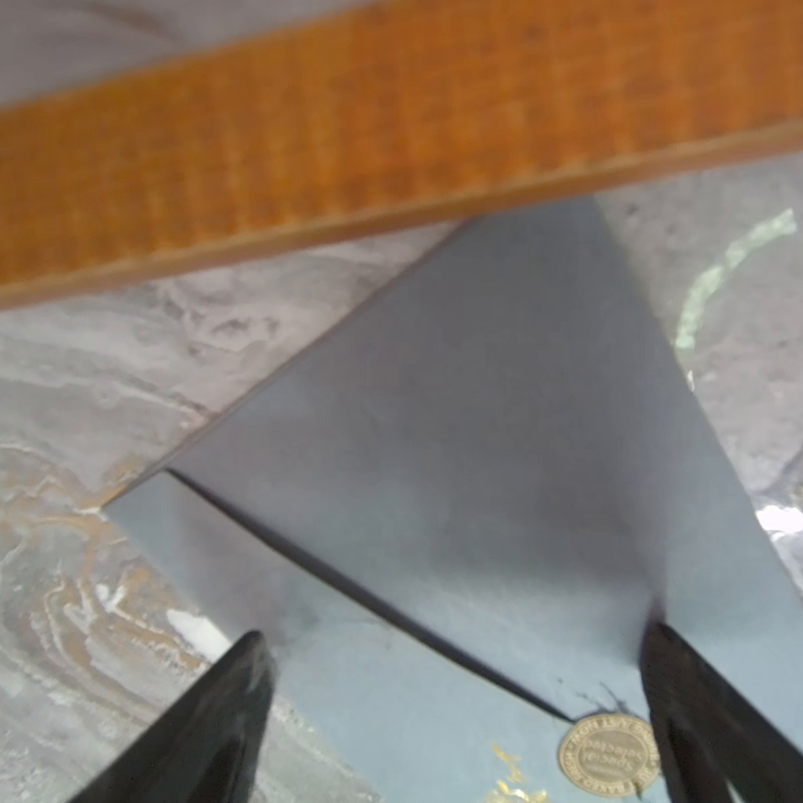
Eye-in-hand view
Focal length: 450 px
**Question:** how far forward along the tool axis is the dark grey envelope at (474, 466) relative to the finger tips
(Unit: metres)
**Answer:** 0.008m

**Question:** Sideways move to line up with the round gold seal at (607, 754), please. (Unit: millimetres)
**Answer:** Right: 36mm

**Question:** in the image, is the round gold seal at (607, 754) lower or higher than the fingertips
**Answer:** Lower

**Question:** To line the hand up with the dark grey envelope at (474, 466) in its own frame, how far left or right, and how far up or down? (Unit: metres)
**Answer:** Right: 0.003m, up: 0.038m

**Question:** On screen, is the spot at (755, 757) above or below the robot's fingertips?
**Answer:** Below

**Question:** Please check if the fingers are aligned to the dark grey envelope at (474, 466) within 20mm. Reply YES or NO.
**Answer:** NO

